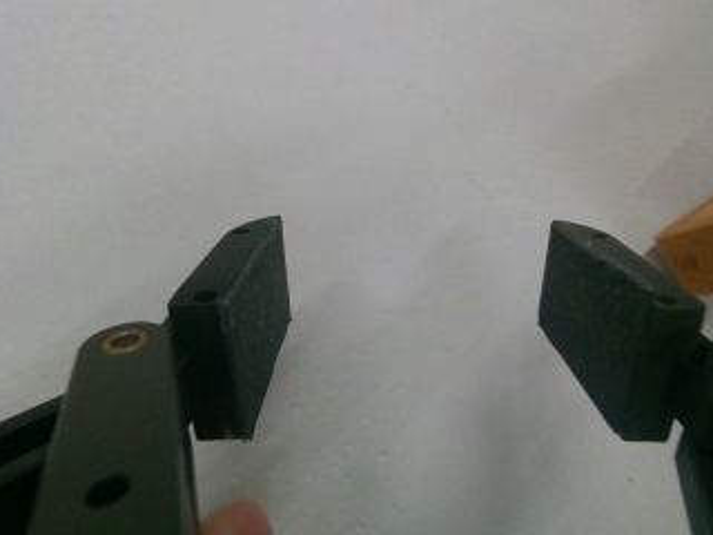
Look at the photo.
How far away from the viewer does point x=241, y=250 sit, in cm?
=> 8.1 centimetres
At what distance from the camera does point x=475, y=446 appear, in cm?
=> 11.1 centimetres
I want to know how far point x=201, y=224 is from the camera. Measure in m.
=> 0.135 metres
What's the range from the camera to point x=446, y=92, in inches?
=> 6.7 inches
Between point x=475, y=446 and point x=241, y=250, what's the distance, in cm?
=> 7.1 centimetres
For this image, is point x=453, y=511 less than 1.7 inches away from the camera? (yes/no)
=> no
